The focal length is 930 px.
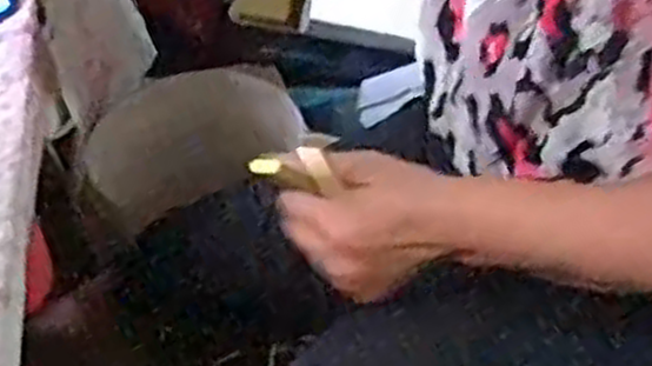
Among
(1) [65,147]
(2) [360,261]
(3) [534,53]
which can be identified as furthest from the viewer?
(1) [65,147]

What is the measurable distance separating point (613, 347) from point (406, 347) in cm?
21.6

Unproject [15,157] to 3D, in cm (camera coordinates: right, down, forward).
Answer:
(-22.6, -2.0, 69.0)

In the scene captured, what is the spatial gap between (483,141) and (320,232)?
208 millimetres

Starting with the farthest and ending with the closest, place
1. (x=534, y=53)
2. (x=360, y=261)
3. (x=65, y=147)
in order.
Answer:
(x=65, y=147) → (x=534, y=53) → (x=360, y=261)

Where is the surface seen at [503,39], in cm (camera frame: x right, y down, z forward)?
(12.5, -10.1, 64.8)

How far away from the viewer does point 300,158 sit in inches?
19.49

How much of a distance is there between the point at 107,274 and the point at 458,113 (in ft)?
1.525

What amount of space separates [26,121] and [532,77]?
0.383 m

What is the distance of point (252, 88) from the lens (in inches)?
45.74

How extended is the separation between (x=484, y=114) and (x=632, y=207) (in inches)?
7.11

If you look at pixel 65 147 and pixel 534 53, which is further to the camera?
pixel 65 147

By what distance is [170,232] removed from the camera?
3.285ft

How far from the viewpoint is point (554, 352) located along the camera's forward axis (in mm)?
856

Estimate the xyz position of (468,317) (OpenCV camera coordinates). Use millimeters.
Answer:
(139, 128, 916)

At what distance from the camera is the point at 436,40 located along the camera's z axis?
0.723 metres

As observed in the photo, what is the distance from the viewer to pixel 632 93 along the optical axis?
1.897 feet

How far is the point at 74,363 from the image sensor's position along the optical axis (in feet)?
3.216

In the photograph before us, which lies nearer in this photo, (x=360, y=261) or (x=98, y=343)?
(x=360, y=261)

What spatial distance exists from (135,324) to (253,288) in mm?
126

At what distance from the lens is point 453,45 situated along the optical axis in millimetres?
707

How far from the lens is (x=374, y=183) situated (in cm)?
51.8
